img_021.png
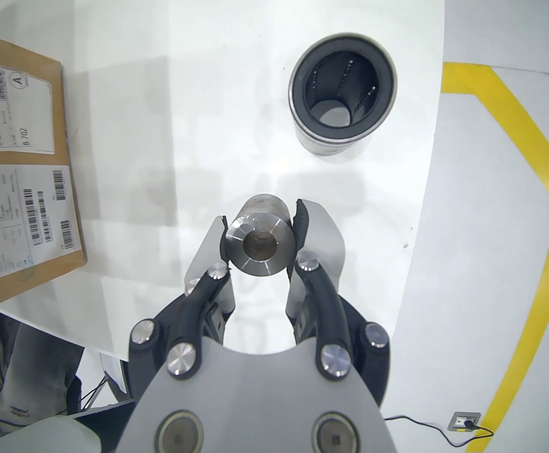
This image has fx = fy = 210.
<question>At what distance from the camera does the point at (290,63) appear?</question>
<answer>The camera sees the point at (290,63) at a depth of 15.6 cm.</answer>
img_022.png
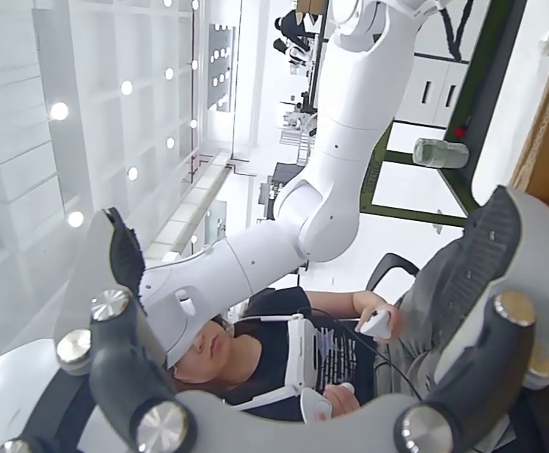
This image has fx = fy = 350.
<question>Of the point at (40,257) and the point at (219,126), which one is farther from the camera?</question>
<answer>Between the point at (219,126) and the point at (40,257), the more distant from the lens is the point at (219,126).</answer>
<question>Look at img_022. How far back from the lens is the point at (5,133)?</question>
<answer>The point at (5,133) lies at roughly 438.4 cm from the camera.</answer>
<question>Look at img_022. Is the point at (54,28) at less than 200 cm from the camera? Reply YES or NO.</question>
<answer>NO.</answer>
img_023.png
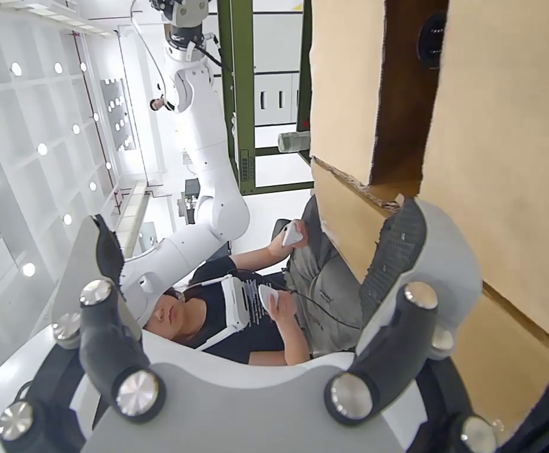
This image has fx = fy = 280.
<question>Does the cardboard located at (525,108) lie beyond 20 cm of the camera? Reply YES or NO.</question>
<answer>NO.</answer>
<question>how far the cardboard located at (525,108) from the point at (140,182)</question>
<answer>A string stretched from the cardboard located at (525,108) to the point at (140,182) would measure 784.3 cm.</answer>
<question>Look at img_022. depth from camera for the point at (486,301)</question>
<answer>The point at (486,301) lies at roughly 7.4 cm from the camera.</answer>
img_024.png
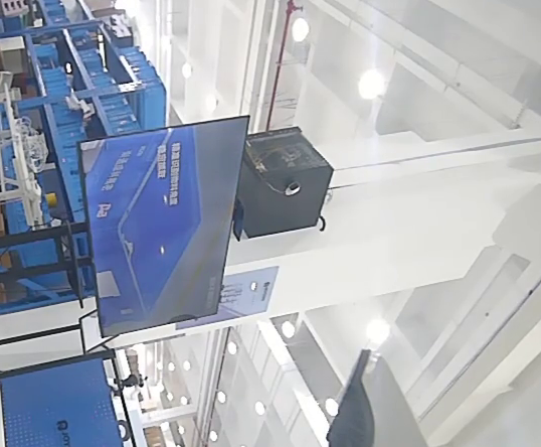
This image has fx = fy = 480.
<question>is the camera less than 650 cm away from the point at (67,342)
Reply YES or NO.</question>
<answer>YES.</answer>
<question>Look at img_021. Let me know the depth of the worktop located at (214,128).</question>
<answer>The estimated depth of the worktop located at (214,128) from the camera is 18.1 cm.</answer>
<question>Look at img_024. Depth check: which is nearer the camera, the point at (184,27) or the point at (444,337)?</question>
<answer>In the depth comparison of the point at (184,27) and the point at (444,337), the closer one is the point at (444,337).</answer>
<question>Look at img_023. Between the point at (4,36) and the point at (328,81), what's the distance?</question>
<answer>In the real scene, the point at (4,36) and the point at (328,81) are separated by 682.3 cm, point to point.</answer>
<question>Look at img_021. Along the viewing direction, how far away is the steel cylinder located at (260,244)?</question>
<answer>Measured from the camera, the steel cylinder located at (260,244) is 10.6 cm away.</answer>
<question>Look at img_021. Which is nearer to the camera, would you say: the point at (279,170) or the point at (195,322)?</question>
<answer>Between the point at (279,170) and the point at (195,322), the one closer to the camera is the point at (195,322).</answer>
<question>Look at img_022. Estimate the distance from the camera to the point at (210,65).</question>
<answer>The point at (210,65) appears at a camera distance of 703.5 cm.</answer>
